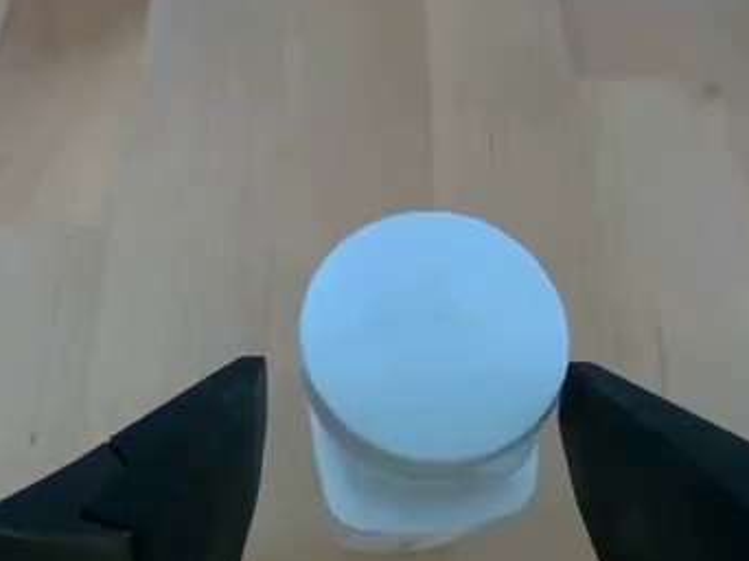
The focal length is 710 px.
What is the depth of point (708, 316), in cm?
19.3
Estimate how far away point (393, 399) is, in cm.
9.8
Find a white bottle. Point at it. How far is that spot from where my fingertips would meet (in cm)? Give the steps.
Where the fingertips would meet: at (417, 395), depth: about 11.0 cm
White bottle: at (430, 329), depth: about 10.2 cm
Forward = object depth - fingertip depth = 10.2 - 11.0 = -0.8 cm
Right of the fingertips: about 0.1 cm
Down from the fingertips: about -1.1 cm
Straight-line distance = sqrt(forward^2 + right^2 + down^2) = sqrt((-0.8)^2 + 0.1^2 + (-1.1)^2) = 1.4 cm
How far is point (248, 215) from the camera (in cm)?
20.4
